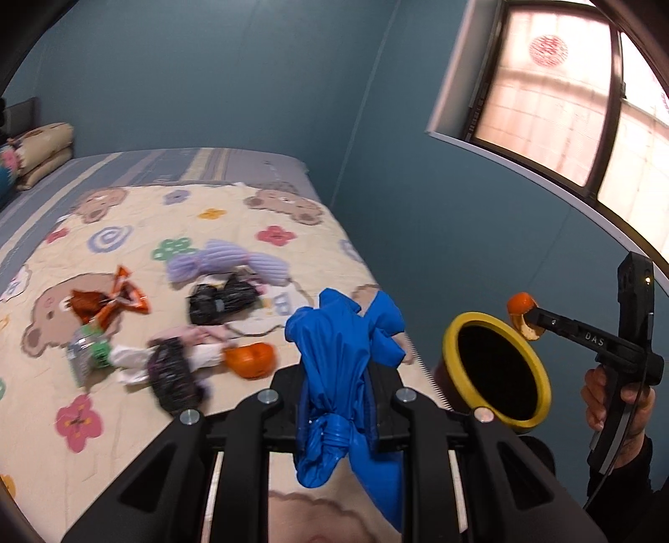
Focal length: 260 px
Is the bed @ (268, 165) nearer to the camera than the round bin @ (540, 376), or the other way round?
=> round bin
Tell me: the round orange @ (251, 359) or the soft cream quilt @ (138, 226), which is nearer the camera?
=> round orange
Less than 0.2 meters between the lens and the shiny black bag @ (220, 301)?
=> No
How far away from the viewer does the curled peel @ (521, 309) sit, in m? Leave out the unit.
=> 0.21
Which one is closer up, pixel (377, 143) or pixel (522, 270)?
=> pixel (522, 270)
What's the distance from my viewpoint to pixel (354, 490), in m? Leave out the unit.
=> 0.20
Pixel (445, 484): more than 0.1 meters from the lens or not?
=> No
